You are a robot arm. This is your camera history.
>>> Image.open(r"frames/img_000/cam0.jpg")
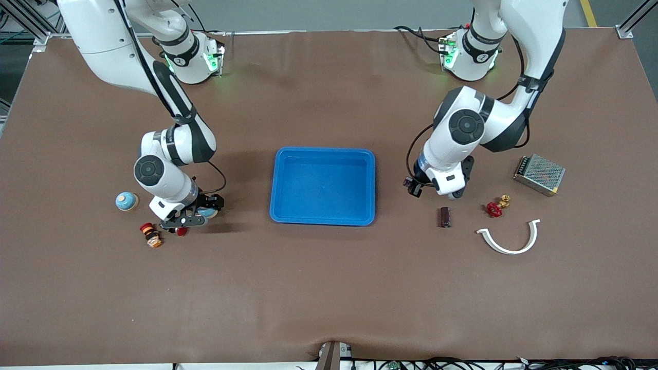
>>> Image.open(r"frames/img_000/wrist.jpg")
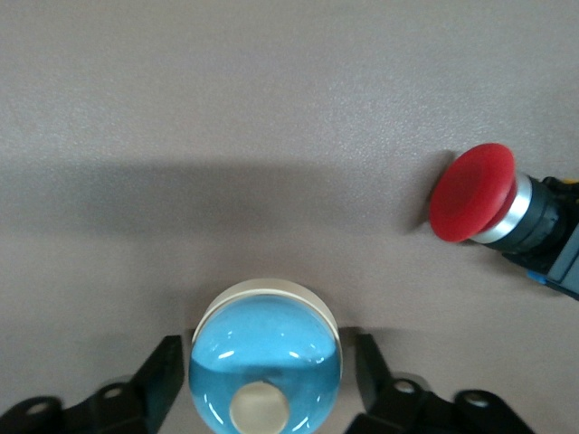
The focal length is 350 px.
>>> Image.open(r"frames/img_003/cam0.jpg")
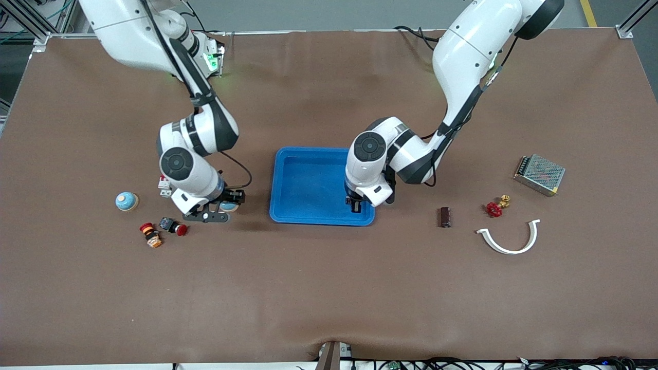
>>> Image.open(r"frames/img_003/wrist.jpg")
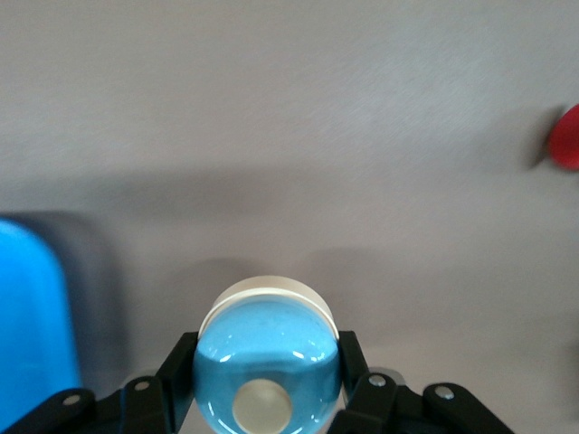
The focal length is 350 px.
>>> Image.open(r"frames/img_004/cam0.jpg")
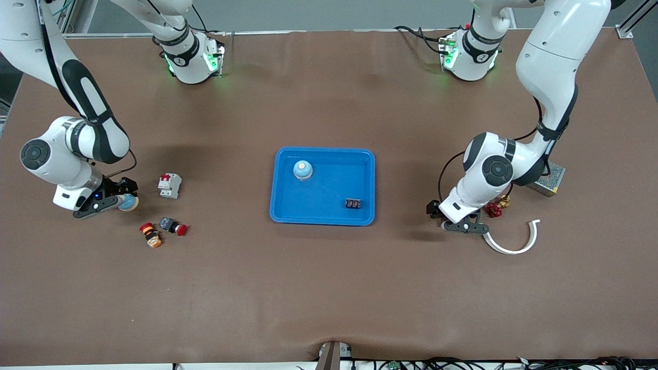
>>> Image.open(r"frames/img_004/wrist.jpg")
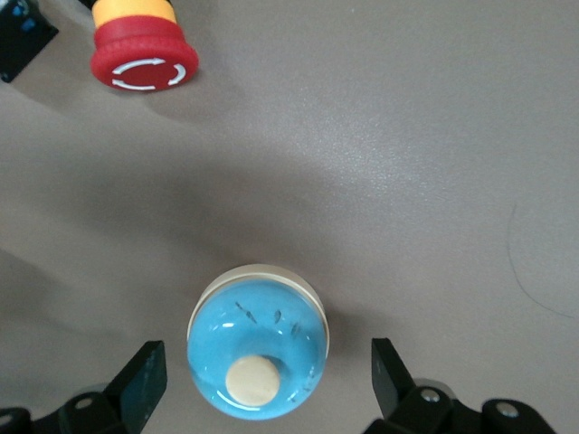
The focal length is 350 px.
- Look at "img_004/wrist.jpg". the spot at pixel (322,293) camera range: 16.5 centimeters
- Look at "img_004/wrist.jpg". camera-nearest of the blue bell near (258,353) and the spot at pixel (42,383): the blue bell near (258,353)
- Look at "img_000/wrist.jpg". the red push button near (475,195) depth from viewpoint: 11.8 centimeters
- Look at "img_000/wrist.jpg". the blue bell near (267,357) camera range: 11.9 centimeters
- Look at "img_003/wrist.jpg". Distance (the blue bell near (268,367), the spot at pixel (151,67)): 16.7 centimeters
